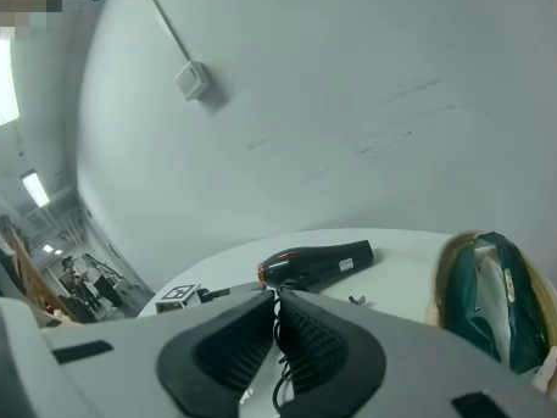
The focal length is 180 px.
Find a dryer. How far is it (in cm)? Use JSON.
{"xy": [317, 262], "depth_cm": 35.1}
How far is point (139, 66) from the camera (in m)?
0.521
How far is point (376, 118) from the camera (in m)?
0.359
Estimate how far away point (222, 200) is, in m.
0.689
